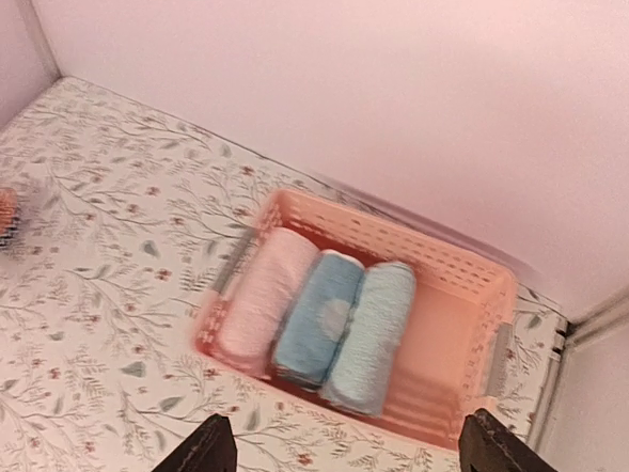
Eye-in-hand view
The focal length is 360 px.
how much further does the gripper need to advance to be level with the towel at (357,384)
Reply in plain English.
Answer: The fingertips would draw level with the towel at (357,384) after a forward move of 17.4 cm.
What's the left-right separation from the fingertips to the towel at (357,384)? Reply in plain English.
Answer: The left-right offset of the towel at (357,384) with respect to the end effector is 1.2 cm right.
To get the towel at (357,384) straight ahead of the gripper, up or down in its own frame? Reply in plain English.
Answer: For pointing at the towel at (357,384), the required vertical shift in the gripper's own frame is down.
